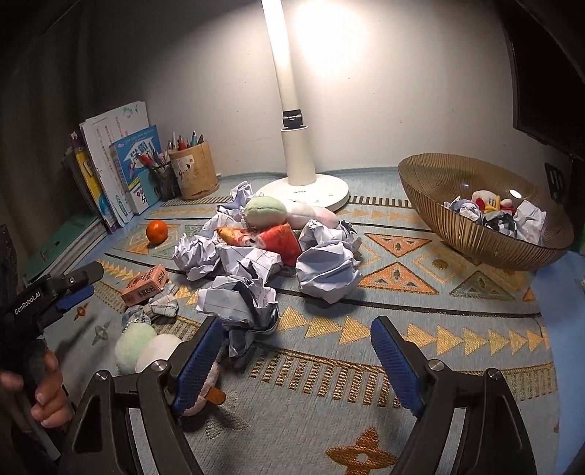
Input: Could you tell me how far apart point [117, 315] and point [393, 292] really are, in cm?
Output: 32.2 centimetres
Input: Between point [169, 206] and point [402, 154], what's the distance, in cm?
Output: 51.6 centimetres
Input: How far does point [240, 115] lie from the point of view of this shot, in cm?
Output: 39.6 centimetres
